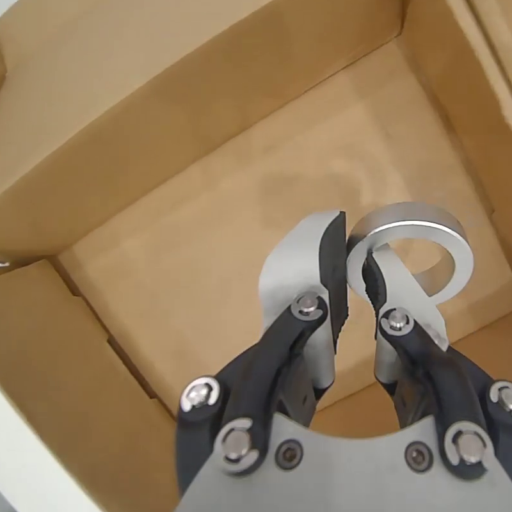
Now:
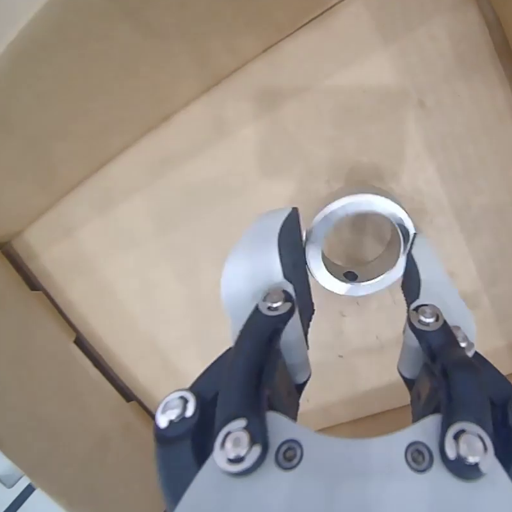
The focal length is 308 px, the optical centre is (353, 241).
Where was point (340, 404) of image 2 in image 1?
[341, 378]
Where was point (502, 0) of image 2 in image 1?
[428, 71]
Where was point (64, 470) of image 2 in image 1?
[93, 458]
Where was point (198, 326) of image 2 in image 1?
[221, 317]
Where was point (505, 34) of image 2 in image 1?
[434, 91]
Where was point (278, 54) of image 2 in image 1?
[290, 107]
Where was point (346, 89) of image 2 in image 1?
[336, 128]
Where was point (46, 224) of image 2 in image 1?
[95, 238]
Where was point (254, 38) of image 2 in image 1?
[276, 97]
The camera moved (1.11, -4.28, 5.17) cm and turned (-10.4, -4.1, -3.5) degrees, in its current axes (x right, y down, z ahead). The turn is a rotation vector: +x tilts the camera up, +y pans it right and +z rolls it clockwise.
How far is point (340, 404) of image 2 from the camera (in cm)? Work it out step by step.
Same point in image 1: (341, 378)
Lens distortion: small
Corrected for the turn = (341, 378) rotated by (10.4, 4.1, 3.5) degrees = (357, 315)
Shift in y = 315 - 404 = -89 px
Pixels from centre = 315 - 241 = 74 px
Depth = (focal length * move down - pixels from centre * move ahead) / shift = (308 * (-4.28) - 74 * 5.17) / (-89) = (-1318.24 - 382.58) / (-89) = -1700.82 / (-89) = 19.1 cm
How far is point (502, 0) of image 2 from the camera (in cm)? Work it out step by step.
Same point in image 1: (428, 71)
Lens distortion: too large to triangulate
Estimated depth ~ 10.2 cm
